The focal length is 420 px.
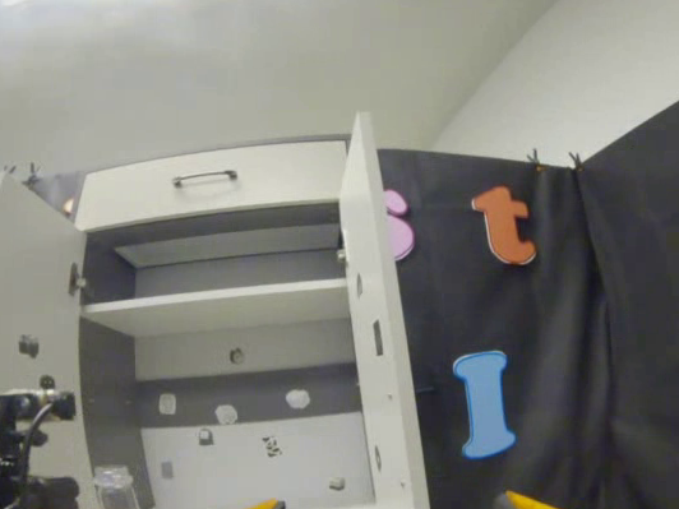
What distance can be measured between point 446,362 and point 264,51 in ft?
6.461

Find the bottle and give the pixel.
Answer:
[116, 494]

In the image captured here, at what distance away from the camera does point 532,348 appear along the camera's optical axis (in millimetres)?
995

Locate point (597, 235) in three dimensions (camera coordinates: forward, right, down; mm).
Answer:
(1150, 830, -110)

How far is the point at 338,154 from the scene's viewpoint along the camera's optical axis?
29.15 inches

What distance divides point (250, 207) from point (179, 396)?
480 mm

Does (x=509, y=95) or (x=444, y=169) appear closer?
(x=444, y=169)

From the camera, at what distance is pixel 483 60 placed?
2067mm

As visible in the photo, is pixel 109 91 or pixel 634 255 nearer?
pixel 634 255

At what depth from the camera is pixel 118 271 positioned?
2.537 feet

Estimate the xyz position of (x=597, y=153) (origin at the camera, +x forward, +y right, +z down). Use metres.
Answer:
(1.207, 0.880, -0.455)

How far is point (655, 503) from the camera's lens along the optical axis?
64.1cm

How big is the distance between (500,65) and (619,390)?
205.1 centimetres

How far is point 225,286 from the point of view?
890mm

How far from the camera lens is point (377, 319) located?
1.330 ft

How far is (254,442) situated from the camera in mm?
757

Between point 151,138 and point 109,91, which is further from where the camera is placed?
point 151,138

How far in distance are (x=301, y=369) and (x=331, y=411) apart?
119 millimetres
